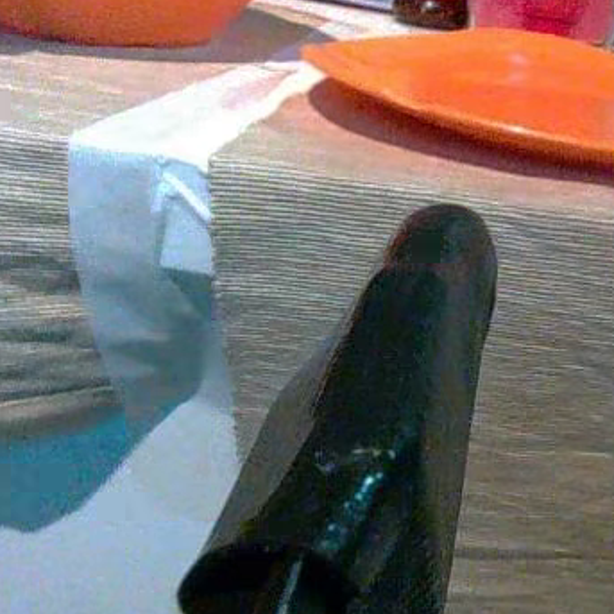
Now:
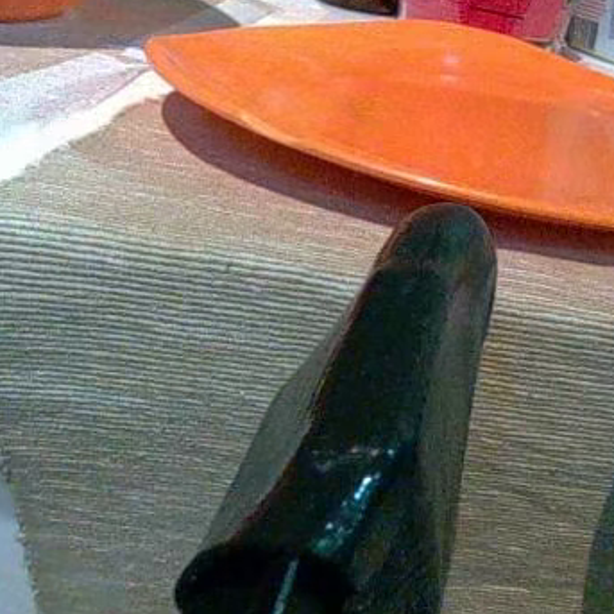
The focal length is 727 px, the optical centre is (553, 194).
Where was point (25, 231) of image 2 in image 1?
[251, 171]
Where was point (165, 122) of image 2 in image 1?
[314, 108]
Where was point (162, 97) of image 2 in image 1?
[306, 92]
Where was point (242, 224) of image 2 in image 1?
[390, 167]
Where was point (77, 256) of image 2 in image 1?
[285, 188]
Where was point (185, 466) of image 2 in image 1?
hidden
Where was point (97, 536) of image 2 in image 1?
hidden
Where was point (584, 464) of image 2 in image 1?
out of view
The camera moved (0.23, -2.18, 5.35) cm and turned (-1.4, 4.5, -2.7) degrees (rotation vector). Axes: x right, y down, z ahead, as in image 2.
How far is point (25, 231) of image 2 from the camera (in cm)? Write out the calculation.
Same point in image 1: (251, 171)
Lens distortion: small
Corrected for the turn = (251, 171) rotated by (1.4, -4.5, 2.7) degrees = (183, 136)
Shift in x = 183 − 25 = 158 px
Pixels from centre = 183 − 553 = -370 px
Depth = (focal length × move right − pixels from centre × move ahead) ÷ shift = (727 × 0.23 − (-370) × 5.35) ÷ 158 = (167.21 − (-1979.5)) ÷ 158 = 2146.71 ÷ 158 = 13.6 cm
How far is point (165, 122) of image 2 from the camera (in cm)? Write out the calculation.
Same point in image 1: (314, 108)
Lens distortion: small
Corrected for the turn = (314, 108) rotated by (1.4, -4.5, 2.7) degrees = (253, 74)
Shift in x = 253 − 165 = 88 px
Pixels from centre = 253 − 553 = -300 px
Depth = (focal length × move right − pixels from centre × move ahead) ÷ shift = (727 × 0.23 − (-300) × 5.35) ÷ 88 = (167.21 − (-1605)) ÷ 88 = 1772.21 ÷ 88 = 20.1 cm
